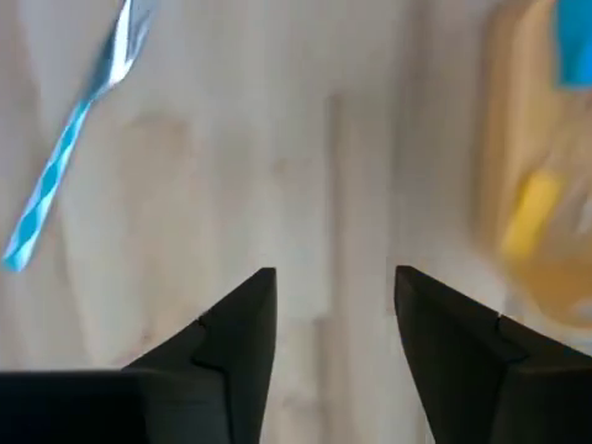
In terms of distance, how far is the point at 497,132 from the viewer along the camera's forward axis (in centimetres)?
25.6

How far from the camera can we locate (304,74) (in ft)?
0.82

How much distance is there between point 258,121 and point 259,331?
196mm

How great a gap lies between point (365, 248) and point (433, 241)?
49mm

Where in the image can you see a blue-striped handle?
[67,153]

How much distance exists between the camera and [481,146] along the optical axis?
0.27 m

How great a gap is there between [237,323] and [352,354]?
0.823ft

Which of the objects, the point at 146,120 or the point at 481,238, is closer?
the point at 146,120

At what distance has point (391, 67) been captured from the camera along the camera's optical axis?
0.822 ft

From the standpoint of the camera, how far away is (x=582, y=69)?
0.813ft

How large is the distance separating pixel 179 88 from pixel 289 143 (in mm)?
76

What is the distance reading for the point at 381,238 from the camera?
0.919ft

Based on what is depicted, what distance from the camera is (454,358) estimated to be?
2.88 inches

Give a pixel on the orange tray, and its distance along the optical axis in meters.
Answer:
[554,264], 0.263 meters

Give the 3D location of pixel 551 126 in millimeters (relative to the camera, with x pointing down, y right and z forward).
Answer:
(-64, 171, 261)

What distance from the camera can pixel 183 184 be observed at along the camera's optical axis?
265 mm

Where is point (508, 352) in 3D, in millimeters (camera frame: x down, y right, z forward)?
(20, 33, 61)

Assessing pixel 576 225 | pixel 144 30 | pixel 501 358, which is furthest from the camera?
pixel 576 225

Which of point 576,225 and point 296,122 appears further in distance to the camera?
point 576,225
